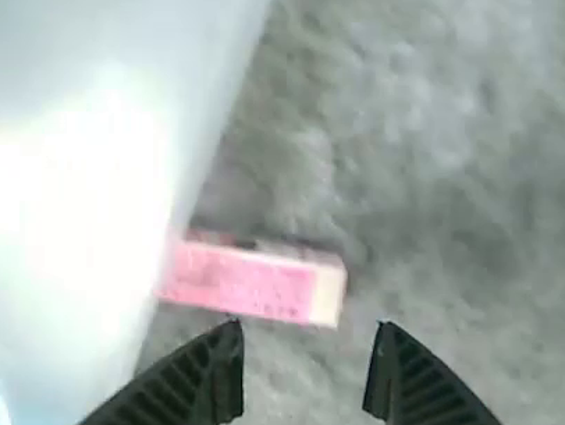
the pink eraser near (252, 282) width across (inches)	0.8
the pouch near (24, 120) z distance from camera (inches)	6.2
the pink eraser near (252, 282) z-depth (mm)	160
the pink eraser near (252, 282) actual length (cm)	4.7
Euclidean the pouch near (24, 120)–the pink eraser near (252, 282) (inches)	2.8
